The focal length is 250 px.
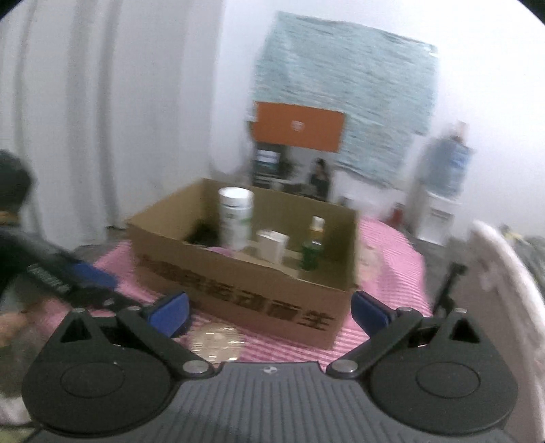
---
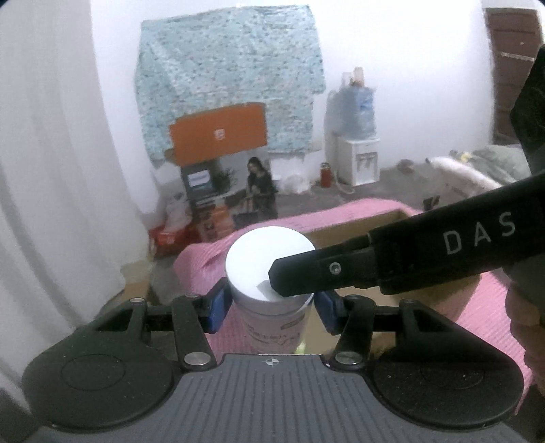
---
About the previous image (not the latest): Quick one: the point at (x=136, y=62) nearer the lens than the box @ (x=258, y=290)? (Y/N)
N.
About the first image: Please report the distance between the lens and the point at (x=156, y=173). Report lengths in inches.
Around 54 inches.
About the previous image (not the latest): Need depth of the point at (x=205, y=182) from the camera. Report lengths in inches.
Approximately 19 inches.
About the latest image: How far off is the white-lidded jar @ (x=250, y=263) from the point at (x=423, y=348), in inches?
Around 4 inches.
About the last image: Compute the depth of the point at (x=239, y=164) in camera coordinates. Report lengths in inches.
The point at (x=239, y=164) sits about 45 inches away.
